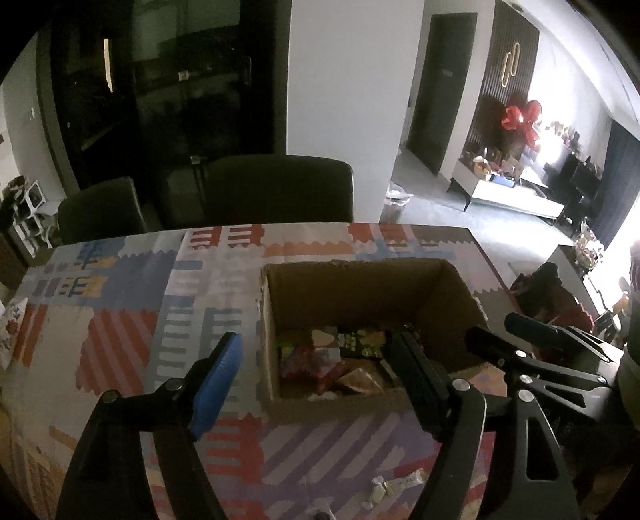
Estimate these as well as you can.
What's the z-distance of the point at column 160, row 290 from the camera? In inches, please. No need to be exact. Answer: roughly 16 in
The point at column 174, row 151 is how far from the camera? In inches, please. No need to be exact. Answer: roughly 43 in
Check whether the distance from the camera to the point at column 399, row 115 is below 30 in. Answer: no
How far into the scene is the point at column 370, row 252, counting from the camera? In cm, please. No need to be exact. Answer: roughly 50 cm
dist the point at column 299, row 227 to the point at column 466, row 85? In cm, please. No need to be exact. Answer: roughly 248 cm
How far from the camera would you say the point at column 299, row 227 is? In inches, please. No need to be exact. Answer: roughly 21 in
